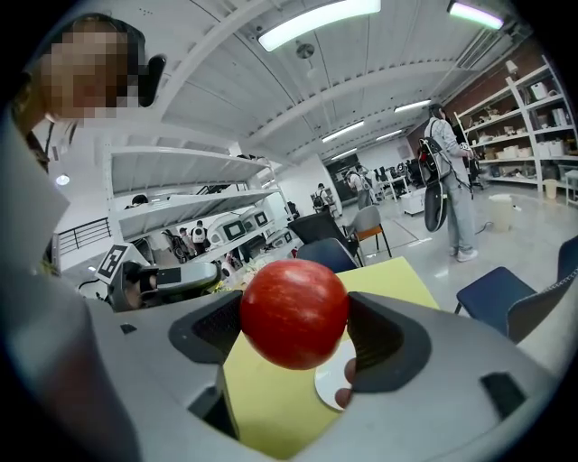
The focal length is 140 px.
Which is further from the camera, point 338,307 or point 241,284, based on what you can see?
point 241,284

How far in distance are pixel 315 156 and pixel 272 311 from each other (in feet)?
17.65

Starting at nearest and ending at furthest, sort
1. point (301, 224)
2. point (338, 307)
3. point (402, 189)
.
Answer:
point (338, 307) → point (301, 224) → point (402, 189)

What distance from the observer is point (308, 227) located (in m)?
1.25

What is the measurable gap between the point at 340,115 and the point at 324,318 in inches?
166.05

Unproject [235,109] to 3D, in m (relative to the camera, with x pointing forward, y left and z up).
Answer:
(1.664, 0.909, 1.875)

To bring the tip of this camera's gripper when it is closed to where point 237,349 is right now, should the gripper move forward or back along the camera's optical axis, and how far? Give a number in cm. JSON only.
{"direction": "forward", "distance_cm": 22.1}

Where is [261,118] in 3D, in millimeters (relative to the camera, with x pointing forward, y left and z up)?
(2146, 591, 2071)

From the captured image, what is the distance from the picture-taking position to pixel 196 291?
14.8 cm

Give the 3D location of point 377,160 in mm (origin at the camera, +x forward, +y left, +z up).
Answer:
(4399, -3252, 2584)

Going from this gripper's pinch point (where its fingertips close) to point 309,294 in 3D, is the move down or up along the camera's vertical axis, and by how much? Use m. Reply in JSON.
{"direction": "up", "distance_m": 0.018}

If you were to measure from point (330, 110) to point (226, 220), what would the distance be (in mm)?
3282

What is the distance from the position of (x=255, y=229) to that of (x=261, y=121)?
2.23 m

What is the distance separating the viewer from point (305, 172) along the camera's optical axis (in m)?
4.93

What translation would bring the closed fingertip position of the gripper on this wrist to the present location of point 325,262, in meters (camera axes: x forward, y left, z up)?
(0.696, -0.207, -0.156)

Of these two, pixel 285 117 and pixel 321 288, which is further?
pixel 285 117

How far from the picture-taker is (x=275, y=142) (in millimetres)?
3259

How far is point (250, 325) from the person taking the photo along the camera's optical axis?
66 mm

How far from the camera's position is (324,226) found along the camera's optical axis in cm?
116.3

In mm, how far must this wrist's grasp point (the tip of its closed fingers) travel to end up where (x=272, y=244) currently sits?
1937

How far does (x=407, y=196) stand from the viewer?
2344 mm

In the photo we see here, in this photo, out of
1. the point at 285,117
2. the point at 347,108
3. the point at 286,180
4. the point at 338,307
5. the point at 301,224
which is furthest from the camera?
the point at 286,180

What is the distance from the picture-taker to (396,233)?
6.738 ft

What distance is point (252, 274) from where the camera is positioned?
47.9 centimetres

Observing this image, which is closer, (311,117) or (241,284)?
(241,284)

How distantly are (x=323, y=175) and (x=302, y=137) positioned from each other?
165.4cm

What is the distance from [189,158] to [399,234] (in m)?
2.99
